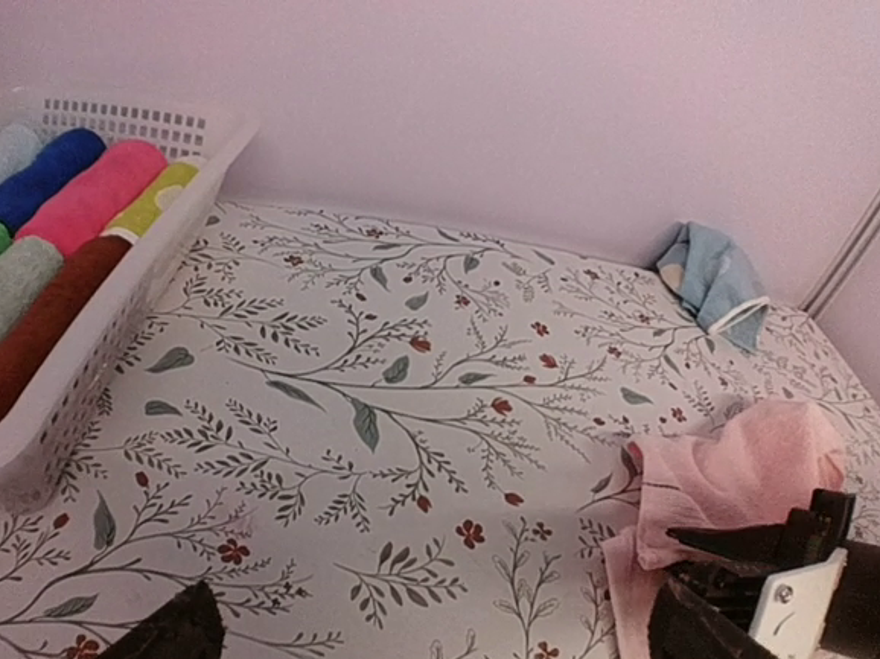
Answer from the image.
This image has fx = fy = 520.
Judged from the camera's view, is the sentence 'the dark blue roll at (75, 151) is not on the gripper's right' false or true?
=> true
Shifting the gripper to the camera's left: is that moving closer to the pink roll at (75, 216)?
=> yes
